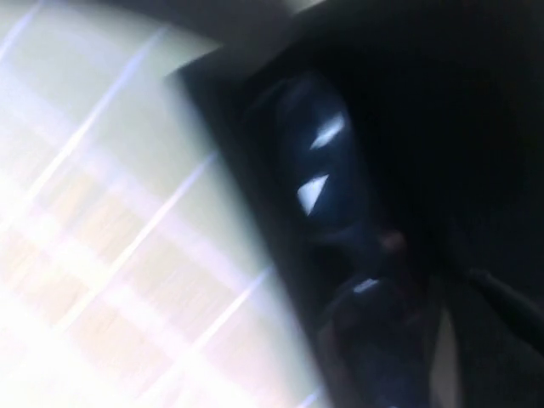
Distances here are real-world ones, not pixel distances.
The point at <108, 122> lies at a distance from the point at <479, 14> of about fifteen centimetres.
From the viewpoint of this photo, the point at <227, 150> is twenty-one centimetres away.
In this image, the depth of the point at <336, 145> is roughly twenty centimetres.
